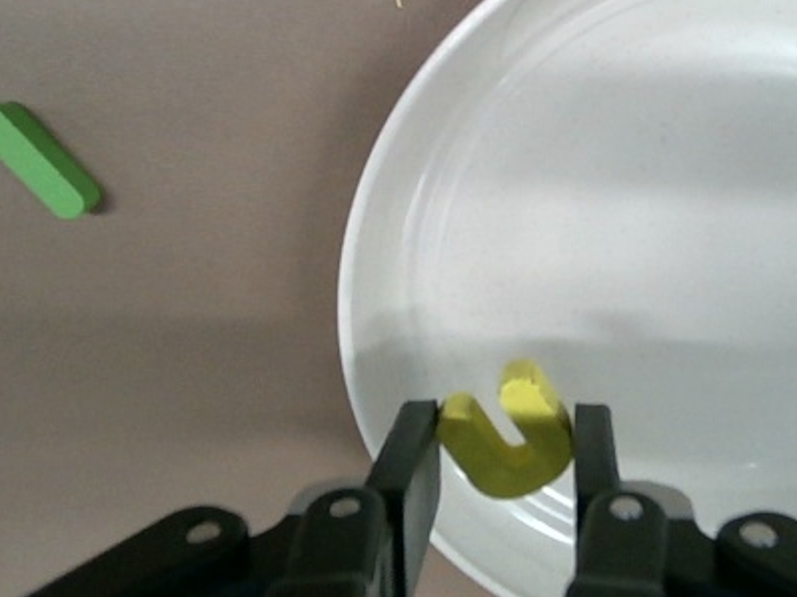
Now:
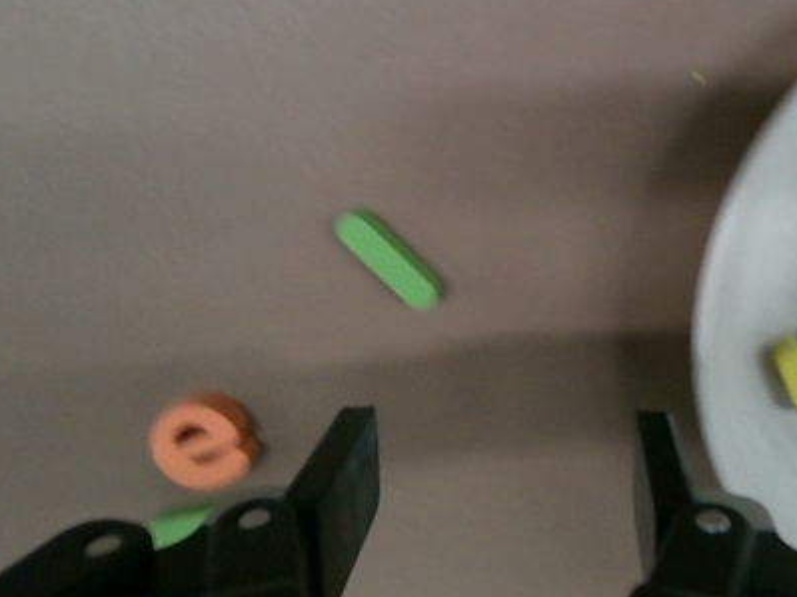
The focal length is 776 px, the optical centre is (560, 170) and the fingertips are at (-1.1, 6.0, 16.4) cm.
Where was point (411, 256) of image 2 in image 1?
[63, 161]
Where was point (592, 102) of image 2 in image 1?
[280, 14]
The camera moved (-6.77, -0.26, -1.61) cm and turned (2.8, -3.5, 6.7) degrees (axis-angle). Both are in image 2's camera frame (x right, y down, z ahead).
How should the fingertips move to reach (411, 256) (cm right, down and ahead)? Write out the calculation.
Same point in image 1: (63, 161)
Lens distortion: small
Without the rotation = (63, 161) rotated by (-2.8, 3.5, -6.7) degrees = (131, 252)
Disparity in x = 131 - 411 = -280 px
Pixels from centre = 131 - 560 = -429 px
Depth = (focal length * move right - pixels from centre * move ahead) / disparity = (776 * (-6.77) - (-429) * (-1.61)) / (-280) = (-5253.52 - 690.69) / (-280) = -5944.21 / (-280) = 21.2 cm
Right of the camera = (x - centre x) * depth / focal length = (411 - 560) * 21.2 / 776 = -4.1 cm
Down from the camera = (y - centre y) * depth / focal length = (256 - 170) * 21.2 / 776 = 2.3 cm
Offset = (right, down, depth) - fingertips = (-4.1, 2.3, 21.2) - (-1.1, 6.0, 16.4) = (-3.0, -3.7, 4.8) cm
Between the fingers? no
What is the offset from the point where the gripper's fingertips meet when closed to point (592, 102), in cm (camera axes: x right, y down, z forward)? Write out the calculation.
Same point in image 1: (280, 14)
Lens distortion: small
Without the rotation = (280, 14) rotated by (-2.8, 3.5, -6.7) degrees = (321, 86)
Disparity in x = 321 - 592 = -271 px
Pixels from centre = 321 - 560 = -239 px
Depth = (focal length * move right - pixels from centre * move ahead) / disparity = (776 * (-6.77) - (-239) * (-1.61)) / (-271) = (-5253.52 - 384.79) / (-271) = -5638.31 / (-271) = 20.8 cm
Right of the camera = (x - centre x) * depth / focal length = (592 - 560) * 20.8 / 776 = 0.9 cm
Down from the camera = (y - centre y) * depth / focal length = (102 - 170) * 20.8 / 776 = -1.8 cm
Offset = (right, down, depth) - fingertips = (0.9, -1.8, 20.8) - (-1.1, 6.0, 16.4) = (2.0, -7.8, 4.4) cm
Between the fingers? no
